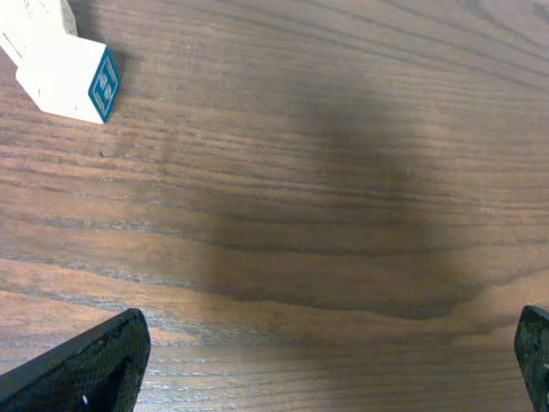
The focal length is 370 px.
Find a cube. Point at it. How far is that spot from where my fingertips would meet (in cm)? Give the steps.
Where the fingertips would meet: at (324, 341), depth ≈ 9.5 cm
Cube: at (68, 74), depth ≈ 17.2 cm
Forward = object depth − fingertip depth = 17.2 − 9.5 = 7.7 cm
Right of the fingertips ≈ -12.0 cm
Down from the fingertips ≈ -9.5 cm
Total distance = √(forward² + right² + down²) = √(7.7² + (-12.0)² + (-9.5)²) = 17.1 cm
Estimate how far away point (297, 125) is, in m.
0.231
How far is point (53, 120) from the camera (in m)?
0.193
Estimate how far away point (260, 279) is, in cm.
19.7
